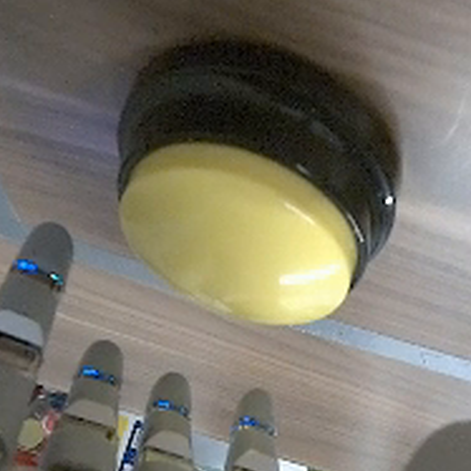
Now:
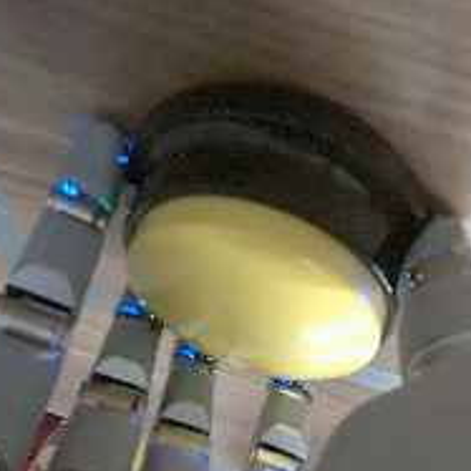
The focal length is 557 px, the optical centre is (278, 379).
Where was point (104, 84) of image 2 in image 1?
[81, 38]
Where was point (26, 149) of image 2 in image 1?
[5, 100]
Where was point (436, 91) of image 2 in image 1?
[371, 45]
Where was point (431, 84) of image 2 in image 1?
[367, 38]
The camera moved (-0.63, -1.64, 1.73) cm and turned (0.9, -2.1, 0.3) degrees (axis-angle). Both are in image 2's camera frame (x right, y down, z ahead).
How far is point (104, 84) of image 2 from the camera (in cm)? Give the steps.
In image 1: (81, 38)
Lens distortion: small, but non-square pixels can throw off triangulation
Depth ≈ 14.0 cm
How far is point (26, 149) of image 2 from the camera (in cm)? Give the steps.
In image 1: (5, 100)
Lens distortion: small, but non-square pixels can throw off triangulation
Depth ≈ 17.2 cm
